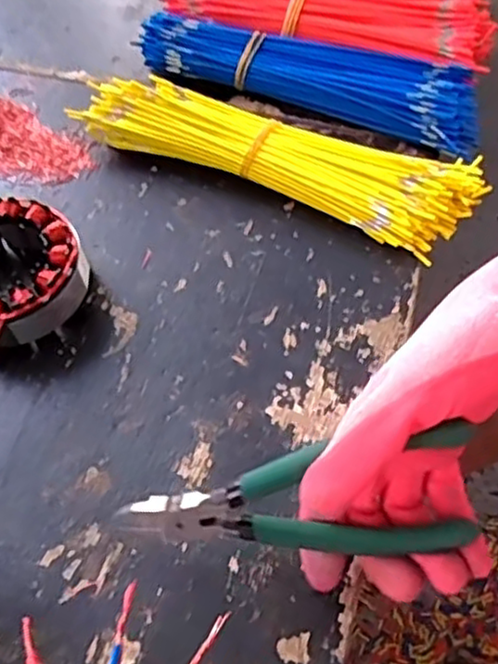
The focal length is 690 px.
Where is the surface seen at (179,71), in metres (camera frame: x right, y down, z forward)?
(-0.048, -0.187, 0.511)

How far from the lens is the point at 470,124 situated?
474mm

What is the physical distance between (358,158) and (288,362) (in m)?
0.15

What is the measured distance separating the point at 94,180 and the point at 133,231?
0.06m

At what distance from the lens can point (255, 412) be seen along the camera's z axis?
374 millimetres

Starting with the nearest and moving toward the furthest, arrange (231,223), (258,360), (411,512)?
1. (411,512)
2. (258,360)
3. (231,223)

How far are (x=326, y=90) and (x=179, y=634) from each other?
14.34 inches

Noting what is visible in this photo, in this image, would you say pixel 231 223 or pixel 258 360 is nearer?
pixel 258 360

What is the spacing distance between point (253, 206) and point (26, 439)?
0.663 feet

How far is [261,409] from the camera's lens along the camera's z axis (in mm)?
375

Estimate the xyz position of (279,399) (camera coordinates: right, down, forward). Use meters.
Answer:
(0.018, 0.037, 0.377)

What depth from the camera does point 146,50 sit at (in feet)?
1.69

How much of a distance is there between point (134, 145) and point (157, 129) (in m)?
0.02

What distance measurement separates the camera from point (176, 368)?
0.39 m

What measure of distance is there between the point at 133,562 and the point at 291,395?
11.8cm

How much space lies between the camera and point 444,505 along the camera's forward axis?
1.011ft

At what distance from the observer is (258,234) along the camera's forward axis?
44.4 cm

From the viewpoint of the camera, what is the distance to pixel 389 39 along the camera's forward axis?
1.669 feet

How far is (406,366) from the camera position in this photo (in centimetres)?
25.6

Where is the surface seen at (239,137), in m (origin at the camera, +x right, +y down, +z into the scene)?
(-0.004, -0.126, 0.455)

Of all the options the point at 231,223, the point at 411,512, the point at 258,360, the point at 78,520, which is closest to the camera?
the point at 411,512
